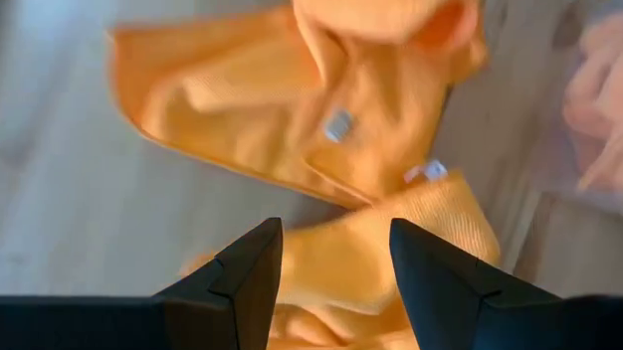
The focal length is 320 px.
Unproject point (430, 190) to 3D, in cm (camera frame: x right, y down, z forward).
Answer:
(7.5, 1.0, 20.3)

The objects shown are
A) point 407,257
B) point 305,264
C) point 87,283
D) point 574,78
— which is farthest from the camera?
point 87,283

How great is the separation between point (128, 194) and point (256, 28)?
17.3 cm

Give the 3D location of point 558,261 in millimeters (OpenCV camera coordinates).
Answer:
(187, 65, 240)

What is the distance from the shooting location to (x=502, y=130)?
24.7cm

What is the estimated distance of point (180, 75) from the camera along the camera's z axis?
0.817 ft

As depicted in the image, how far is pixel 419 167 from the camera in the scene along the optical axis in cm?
23.1

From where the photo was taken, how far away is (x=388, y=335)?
20.8cm

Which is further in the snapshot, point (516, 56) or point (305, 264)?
point (516, 56)

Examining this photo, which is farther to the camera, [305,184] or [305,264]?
[305,184]

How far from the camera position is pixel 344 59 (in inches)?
9.11

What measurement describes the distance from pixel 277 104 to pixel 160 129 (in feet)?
0.30

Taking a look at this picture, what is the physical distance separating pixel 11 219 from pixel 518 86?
0.44 meters

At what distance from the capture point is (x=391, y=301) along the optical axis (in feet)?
0.69

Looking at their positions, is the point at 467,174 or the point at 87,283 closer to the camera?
the point at 467,174

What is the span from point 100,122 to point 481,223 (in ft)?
1.01

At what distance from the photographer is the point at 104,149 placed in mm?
273

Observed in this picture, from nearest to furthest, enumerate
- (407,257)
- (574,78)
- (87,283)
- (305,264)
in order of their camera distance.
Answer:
(407,257) → (305,264) → (574,78) → (87,283)

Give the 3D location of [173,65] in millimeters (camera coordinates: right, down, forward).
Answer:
(-107, -85, 249)

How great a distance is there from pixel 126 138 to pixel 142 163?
0.085ft

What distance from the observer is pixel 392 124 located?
0.23m

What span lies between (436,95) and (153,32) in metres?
0.21

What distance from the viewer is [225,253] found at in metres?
0.08
